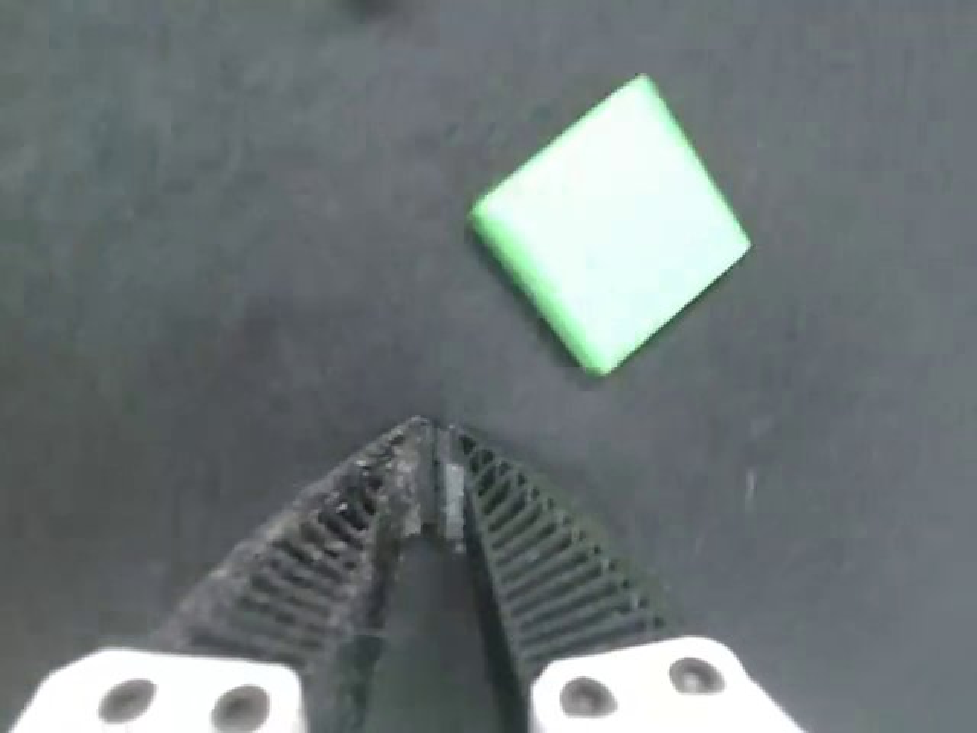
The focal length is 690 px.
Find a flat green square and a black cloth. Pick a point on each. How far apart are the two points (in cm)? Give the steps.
Flat green square: pixel (612, 222), depth ≈ 12.4 cm
Black cloth: pixel (182, 199), depth ≈ 11.1 cm
Gap across the image ≈ 7.1 cm
Depth gap = 12.4 - 11.1 = 1.3 cm
Distance = sqrt(gap across the image^2 + depth gap^2) = sqrt(7.1^2 + 1.3^2) = 7.2 cm
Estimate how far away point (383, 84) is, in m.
0.116
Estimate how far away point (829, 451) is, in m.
0.147
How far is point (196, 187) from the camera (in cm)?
11.1
